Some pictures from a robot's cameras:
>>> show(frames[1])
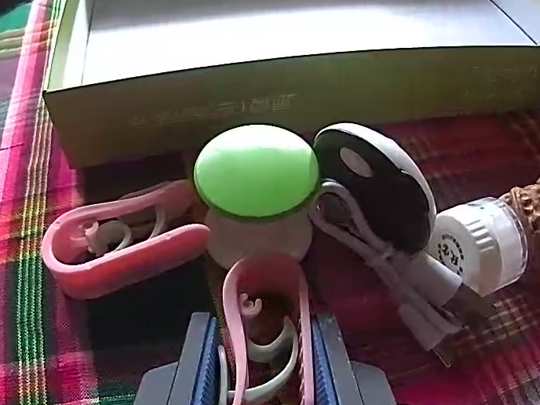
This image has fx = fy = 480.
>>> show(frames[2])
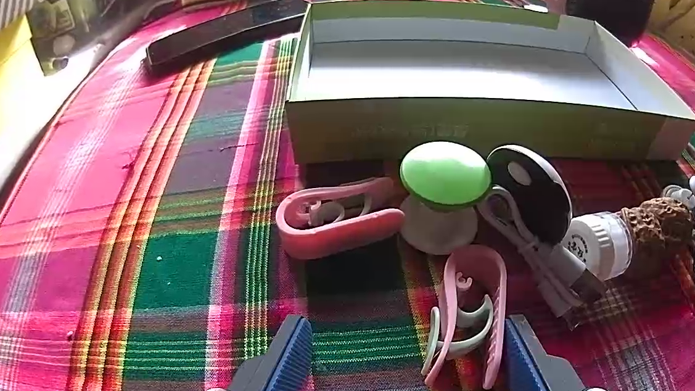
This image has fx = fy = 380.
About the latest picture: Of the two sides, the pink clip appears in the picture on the right.
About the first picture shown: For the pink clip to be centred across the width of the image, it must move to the right.
